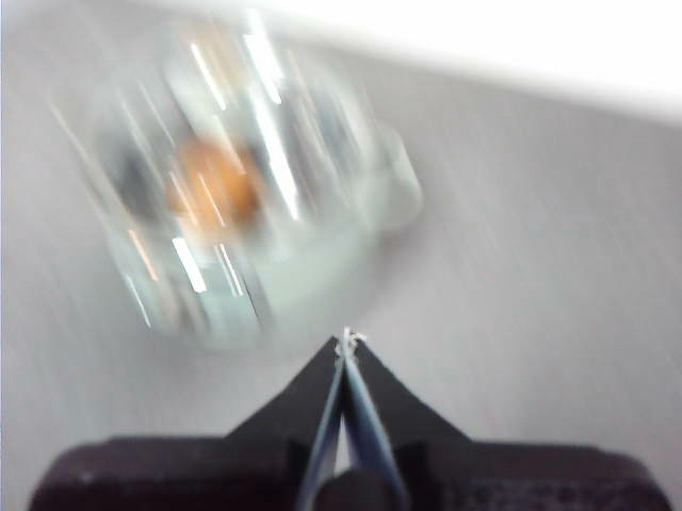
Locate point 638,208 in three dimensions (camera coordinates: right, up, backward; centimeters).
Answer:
(33.4, 5.3, -55.7)

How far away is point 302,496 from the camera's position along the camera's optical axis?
0.232ft

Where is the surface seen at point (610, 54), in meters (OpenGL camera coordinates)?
(0.349, 0.268, -0.647)

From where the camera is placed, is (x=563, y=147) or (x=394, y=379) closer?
(x=394, y=379)

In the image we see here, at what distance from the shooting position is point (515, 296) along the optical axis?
1.550 feet

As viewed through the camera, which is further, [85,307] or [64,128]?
[64,128]

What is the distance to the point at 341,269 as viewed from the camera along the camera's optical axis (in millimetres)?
419

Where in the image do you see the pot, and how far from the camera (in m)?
[246, 192], 0.464 m

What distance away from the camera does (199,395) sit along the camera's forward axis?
0.404m

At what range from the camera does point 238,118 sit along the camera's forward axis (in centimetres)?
47.1

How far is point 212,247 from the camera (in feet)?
1.113

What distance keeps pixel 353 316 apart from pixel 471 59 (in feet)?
1.601

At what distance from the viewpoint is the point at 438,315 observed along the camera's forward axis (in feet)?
1.501

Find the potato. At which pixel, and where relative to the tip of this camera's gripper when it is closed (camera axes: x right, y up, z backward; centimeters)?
(212, 183), offset (-12.9, 9.3, -32.1)

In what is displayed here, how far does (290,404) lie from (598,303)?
1.490 ft

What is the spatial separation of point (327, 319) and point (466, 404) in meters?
0.143

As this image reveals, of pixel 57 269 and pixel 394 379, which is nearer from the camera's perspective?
pixel 394 379

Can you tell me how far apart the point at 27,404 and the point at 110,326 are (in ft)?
0.285

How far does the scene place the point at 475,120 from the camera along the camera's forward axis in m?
0.659
